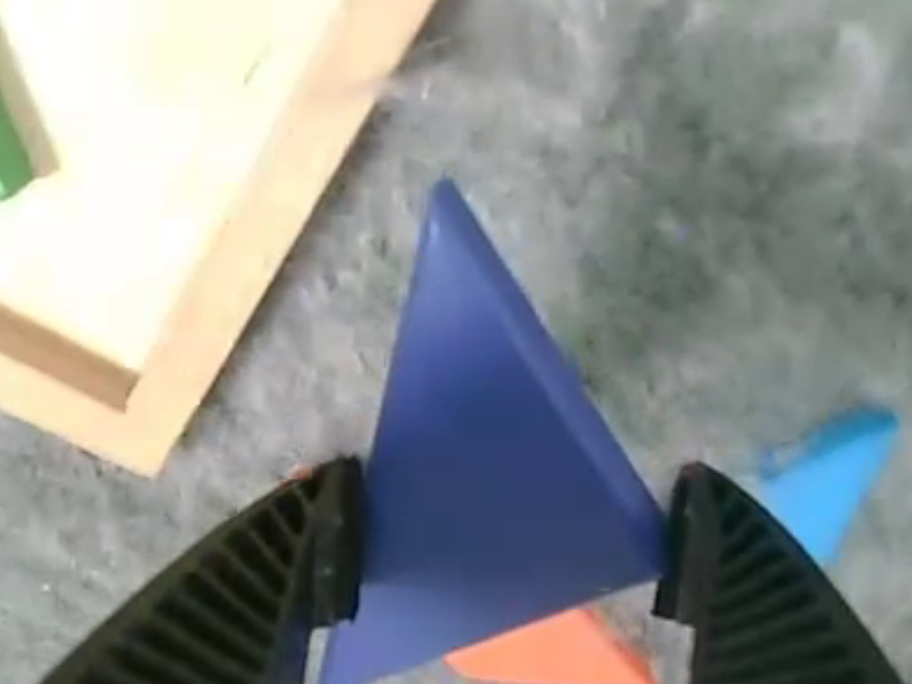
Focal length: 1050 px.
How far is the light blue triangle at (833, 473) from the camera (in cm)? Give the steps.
Physical size ≈ 1.4 cm
Opposite edges: (785, 447), (866, 492)
Size in the image = √((866 − 785)² + (492 − 447)²) = 93 px
Depth = focal length × physical size ÷ size in the image = 1050 × 1.4 ÷ 93 = 15.8 cm
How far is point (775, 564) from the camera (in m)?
0.107
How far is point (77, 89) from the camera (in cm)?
14.9
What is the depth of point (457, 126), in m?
0.152
